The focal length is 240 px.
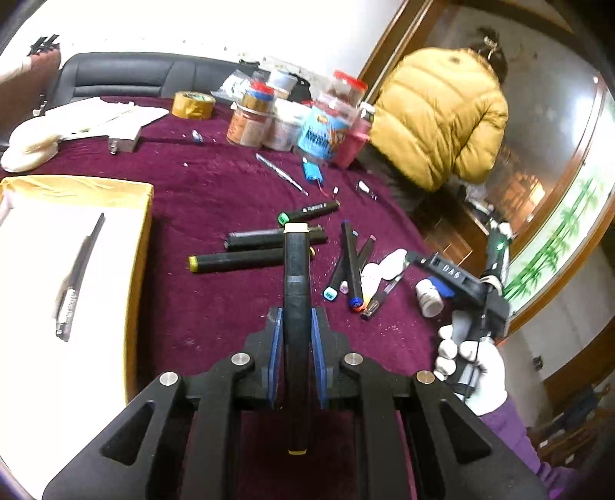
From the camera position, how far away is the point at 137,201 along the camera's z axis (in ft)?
0.66

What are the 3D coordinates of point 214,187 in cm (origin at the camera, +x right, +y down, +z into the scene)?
(-11.4, -9.1, 30.9)

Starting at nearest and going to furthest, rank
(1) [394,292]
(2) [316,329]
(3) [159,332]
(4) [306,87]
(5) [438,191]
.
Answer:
(2) [316,329] < (3) [159,332] < (1) [394,292] < (5) [438,191] < (4) [306,87]

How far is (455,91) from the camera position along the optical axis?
1.451 ft

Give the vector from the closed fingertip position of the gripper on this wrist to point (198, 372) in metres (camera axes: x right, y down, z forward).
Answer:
(-0.071, 0.053, 0.018)

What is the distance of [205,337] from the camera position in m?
0.17

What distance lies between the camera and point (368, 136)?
526mm

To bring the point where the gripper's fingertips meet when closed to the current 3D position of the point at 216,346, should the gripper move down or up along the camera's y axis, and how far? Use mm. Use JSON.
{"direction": "down", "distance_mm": 39}

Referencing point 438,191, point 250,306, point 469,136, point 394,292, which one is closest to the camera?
point 250,306

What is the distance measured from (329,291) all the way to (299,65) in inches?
70.10

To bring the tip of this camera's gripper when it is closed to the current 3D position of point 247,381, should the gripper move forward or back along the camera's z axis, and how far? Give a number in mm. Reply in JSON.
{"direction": "back", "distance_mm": 61}

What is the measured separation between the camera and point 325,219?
0.37 meters

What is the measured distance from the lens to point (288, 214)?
1.022ft

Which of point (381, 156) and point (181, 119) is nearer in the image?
point (181, 119)

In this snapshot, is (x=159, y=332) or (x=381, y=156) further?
(x=381, y=156)

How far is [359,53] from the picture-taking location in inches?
51.06

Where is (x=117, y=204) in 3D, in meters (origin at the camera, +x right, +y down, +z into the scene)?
(-0.188, -0.051, 0.194)

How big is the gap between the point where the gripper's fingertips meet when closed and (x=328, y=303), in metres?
0.13

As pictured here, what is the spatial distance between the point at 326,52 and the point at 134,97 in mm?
1504

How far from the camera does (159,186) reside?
262 millimetres

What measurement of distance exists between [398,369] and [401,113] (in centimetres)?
67.8

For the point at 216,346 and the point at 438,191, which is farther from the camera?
the point at 438,191

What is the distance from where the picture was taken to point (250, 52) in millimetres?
1151

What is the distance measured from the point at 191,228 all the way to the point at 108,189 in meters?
0.10

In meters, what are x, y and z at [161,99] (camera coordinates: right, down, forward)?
(-0.377, -0.430, 0.480)

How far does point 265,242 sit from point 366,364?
0.20m

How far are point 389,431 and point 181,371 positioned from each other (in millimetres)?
150
